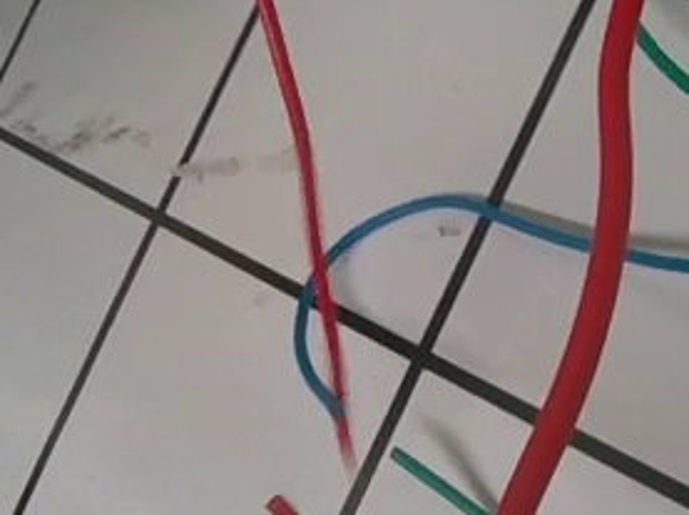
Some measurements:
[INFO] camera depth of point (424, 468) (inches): 8.3
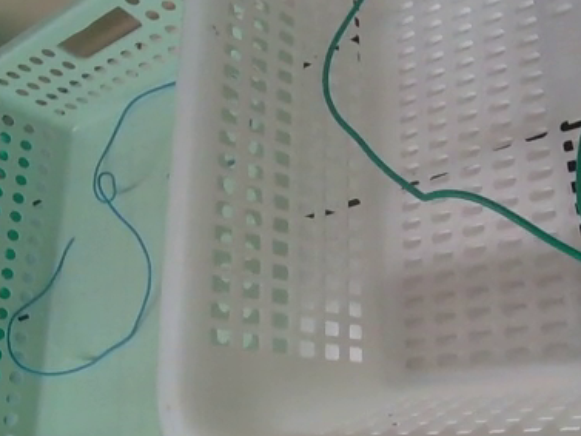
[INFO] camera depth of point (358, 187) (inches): 11.7
